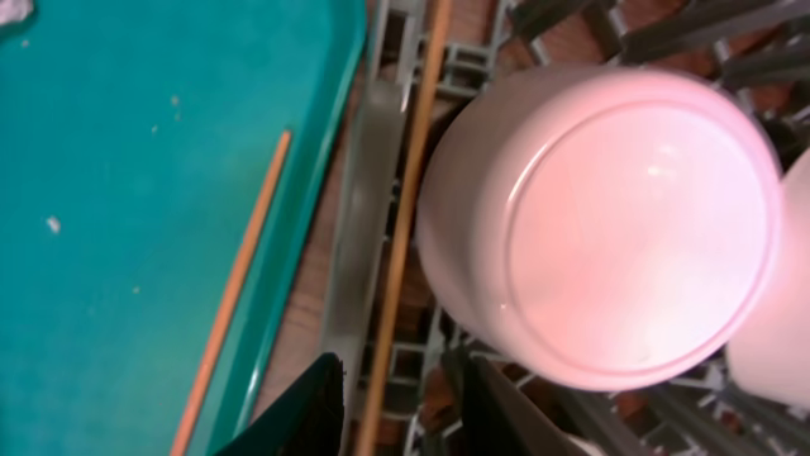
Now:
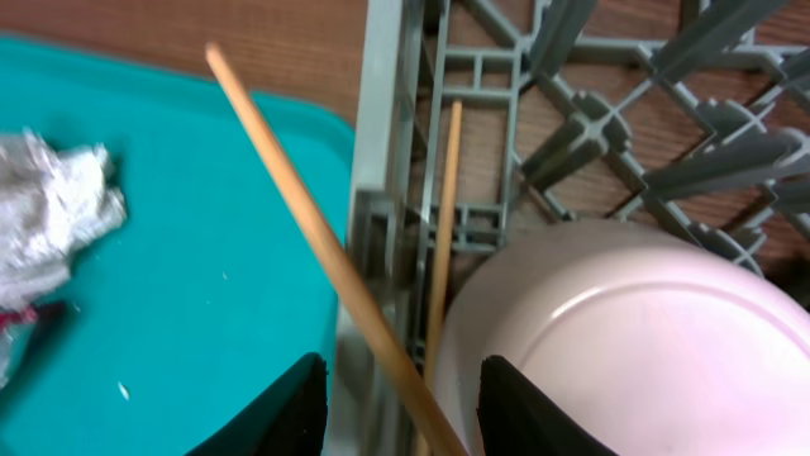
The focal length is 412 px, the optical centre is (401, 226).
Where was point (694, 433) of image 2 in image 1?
[658, 233]
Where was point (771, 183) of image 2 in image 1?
[725, 58]
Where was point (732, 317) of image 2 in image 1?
[710, 136]
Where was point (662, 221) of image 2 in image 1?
hidden
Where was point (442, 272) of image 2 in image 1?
[426, 111]
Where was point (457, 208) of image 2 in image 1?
[446, 46]
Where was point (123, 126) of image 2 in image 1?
out of view
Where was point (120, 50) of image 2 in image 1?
out of view
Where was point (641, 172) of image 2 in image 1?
[622, 33]
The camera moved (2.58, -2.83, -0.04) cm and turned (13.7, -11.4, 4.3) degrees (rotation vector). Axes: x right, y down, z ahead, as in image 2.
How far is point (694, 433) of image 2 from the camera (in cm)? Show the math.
In image 1: (658, 233)
Lens distortion: small
Without the rotation = (658, 233) rotated by (-13.7, 11.4, -4.3) degrees = (805, 317)
Shift in y = 317 - 433 = -116 px
Pixels from centre = 317 - 226 = 91 px
Depth = (focal length * move down - pixels from centre * move ahead) / shift = (412 * (-2.83) - 91 * (-0.04)) / (-116) = (-1165.96 - (-3.64)) / (-116) = -1162.32 / (-116) = 10.0 cm
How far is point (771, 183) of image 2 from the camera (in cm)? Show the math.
In image 1: (725, 58)
Lens distortion: small
Without the rotation = (725, 58) rotated by (-13.7, 11.4, -4.3) degrees = (835, 115)
Shift in y = 115 - 183 = -68 px
Pixels from centre = 115 - 226 = -111 px
Depth = (focal length * move down - pixels from centre * move ahead) / shift = (412 * (-2.83) - (-111) * (-0.04)) / (-68) = (-1165.96 - 4.44) / (-68) = -1170.4 / (-68) = 17.2 cm
